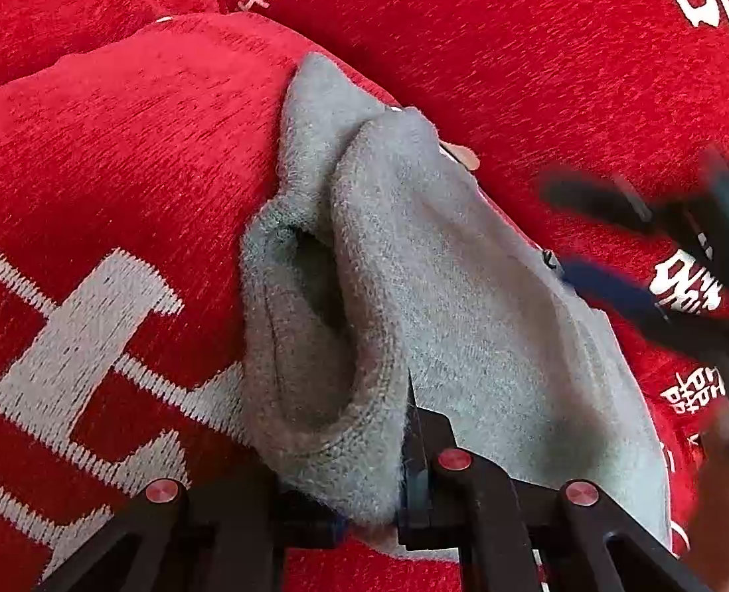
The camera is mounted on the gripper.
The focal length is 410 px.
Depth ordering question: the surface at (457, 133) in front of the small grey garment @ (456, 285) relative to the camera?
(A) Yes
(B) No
B
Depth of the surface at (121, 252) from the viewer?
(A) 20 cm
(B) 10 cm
B
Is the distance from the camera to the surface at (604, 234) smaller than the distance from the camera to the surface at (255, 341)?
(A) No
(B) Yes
A
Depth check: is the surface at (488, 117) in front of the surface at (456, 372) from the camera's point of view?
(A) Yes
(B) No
B
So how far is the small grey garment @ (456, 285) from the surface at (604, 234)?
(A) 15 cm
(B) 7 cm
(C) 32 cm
C
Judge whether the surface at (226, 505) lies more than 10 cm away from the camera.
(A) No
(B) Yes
A
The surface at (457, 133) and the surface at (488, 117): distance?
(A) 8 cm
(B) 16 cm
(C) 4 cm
C
